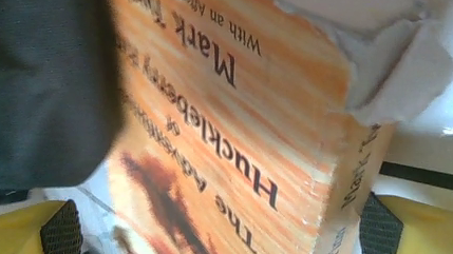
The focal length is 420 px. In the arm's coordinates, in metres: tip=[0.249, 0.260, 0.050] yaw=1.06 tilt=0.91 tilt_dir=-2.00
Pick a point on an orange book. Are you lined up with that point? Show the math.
Orange book: at (275, 59)
Spot straight below the gripper: (257, 194)
Error right in the image ≈ 0.004 m
Error up in the image ≈ 0.039 m
Image right, in the arm's axes = (cos(yaw), sin(yaw)) = (cos(1.06), sin(1.06)) = (0.489, 0.872)
Image up, in the arm's axes = (-sin(yaw), cos(yaw)) = (-0.872, 0.489)
Move = error right · image right + error up · image up = 0.004 · (0.489, 0.872) + 0.039 · (-0.872, 0.489) = (-0.032, 0.023) m
New position = tip + move = (0.249, 0.260) + (-0.032, 0.023) = (0.217, 0.283) m
Length of the move = √((-0.032)² + 0.023²) = 0.039 m
Lined up (within 0.02 m)? 0.039 ≥ 0.02, so no
